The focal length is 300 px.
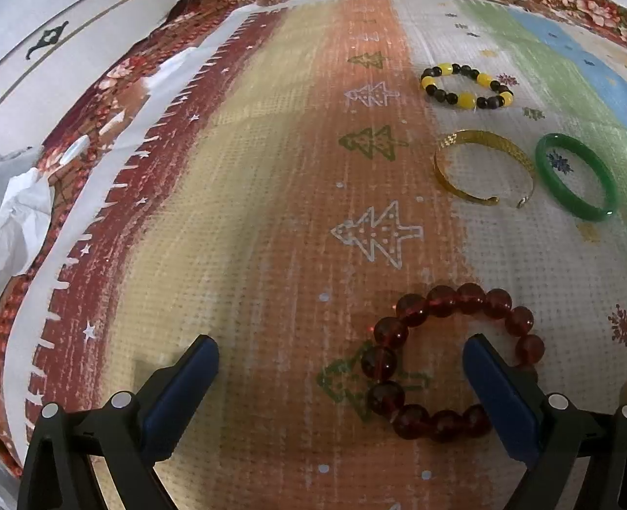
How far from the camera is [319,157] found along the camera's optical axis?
0.178m

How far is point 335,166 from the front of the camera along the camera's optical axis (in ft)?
0.559

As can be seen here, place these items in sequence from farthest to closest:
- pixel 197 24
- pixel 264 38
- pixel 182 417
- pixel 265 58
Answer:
pixel 197 24 > pixel 264 38 > pixel 265 58 > pixel 182 417

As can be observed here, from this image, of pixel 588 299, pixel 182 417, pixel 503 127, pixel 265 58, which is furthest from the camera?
pixel 265 58

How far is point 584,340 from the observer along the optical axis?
92 millimetres

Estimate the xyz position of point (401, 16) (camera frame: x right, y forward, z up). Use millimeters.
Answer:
(116, 314, 341)

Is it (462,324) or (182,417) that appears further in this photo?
(462,324)

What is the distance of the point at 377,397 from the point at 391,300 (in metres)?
0.042

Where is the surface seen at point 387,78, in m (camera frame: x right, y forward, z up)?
(0.060, 0.219, 0.151)

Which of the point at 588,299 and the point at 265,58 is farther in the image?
the point at 265,58

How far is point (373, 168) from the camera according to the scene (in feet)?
0.540

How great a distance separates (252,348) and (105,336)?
9.4 cm

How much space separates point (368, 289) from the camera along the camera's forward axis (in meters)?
0.126

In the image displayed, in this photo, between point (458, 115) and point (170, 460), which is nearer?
point (170, 460)

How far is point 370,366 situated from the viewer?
10.5 centimetres

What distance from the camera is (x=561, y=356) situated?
9.3cm

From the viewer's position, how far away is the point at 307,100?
0.218 m

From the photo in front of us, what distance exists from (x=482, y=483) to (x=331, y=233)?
0.132 meters

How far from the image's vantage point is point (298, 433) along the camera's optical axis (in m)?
0.099

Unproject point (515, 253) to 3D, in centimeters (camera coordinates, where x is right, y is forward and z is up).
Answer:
(9.8, 12.2, 0.1)

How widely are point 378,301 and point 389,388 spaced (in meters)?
0.037

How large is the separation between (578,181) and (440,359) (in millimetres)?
159

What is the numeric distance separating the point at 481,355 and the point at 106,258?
215 millimetres
